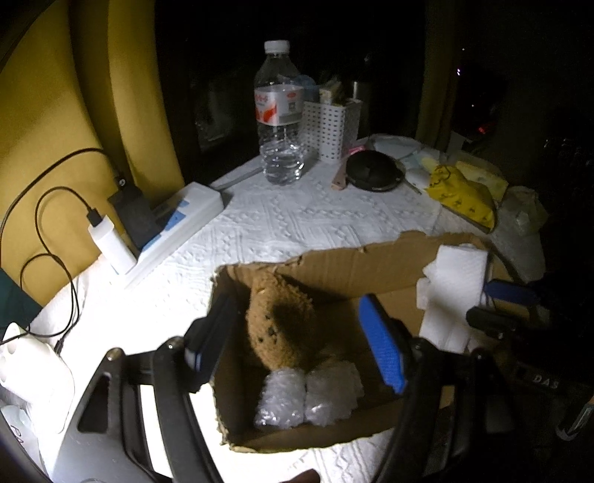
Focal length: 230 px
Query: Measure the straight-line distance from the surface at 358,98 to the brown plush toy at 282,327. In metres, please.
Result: Approximately 0.470m.
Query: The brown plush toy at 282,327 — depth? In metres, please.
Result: Approximately 0.149m.
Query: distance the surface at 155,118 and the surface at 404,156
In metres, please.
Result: Approximately 0.414m.
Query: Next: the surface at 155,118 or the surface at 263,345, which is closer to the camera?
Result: The surface at 263,345.
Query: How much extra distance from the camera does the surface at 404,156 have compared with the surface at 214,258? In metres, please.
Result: Approximately 0.128m.
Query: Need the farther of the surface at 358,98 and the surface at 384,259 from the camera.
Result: The surface at 358,98.
